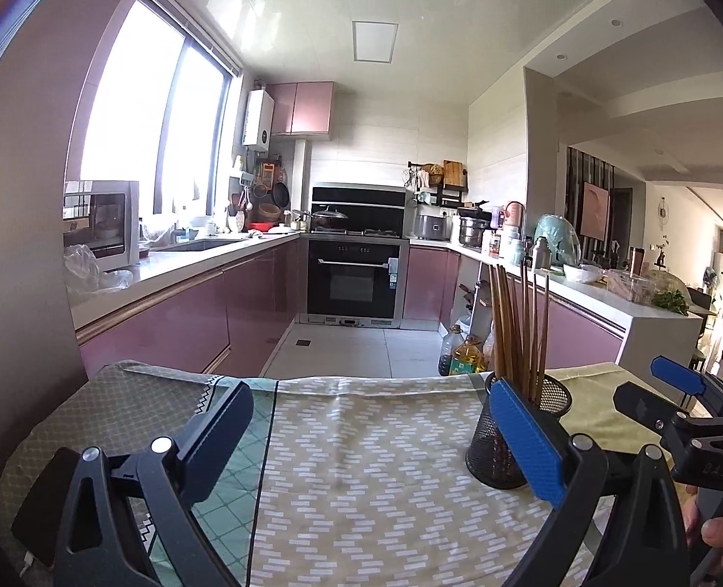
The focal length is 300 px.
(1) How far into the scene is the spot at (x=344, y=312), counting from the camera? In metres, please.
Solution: Estimated at 2.586 m.
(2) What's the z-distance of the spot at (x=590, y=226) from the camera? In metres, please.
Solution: Roughly 2.922 m from the viewpoint.
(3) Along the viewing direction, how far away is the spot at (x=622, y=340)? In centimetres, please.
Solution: About 56.5 cm from the camera.
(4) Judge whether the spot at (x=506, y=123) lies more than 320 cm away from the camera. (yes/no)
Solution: no
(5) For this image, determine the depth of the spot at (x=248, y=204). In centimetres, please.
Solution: Depth: 229.3 cm.
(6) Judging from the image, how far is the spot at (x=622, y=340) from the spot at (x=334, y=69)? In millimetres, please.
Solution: It's about 2735 mm.
